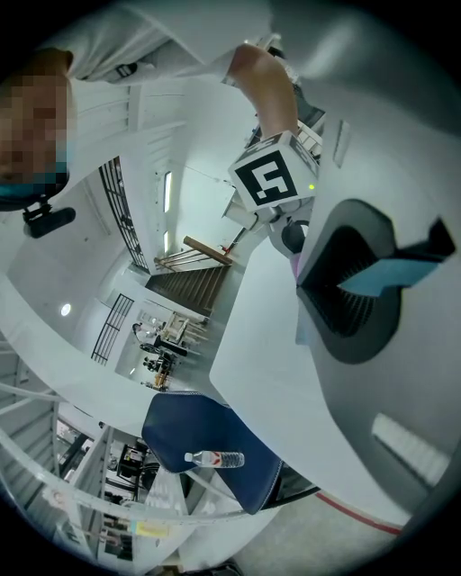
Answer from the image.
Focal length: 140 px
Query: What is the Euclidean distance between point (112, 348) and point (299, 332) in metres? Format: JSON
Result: {"value_m": 6.25}
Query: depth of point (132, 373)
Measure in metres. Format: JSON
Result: {"value_m": 3.91}
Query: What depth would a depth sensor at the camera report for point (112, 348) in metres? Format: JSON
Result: {"value_m": 3.88}
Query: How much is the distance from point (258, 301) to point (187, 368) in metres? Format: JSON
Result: {"value_m": 2.74}
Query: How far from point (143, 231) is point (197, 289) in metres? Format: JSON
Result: {"value_m": 2.08}
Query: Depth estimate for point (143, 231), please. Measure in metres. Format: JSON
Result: {"value_m": 3.02}
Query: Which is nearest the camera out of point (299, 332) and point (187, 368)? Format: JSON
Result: {"value": "point (299, 332)"}
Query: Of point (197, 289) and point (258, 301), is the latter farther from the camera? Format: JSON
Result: {"value": false}
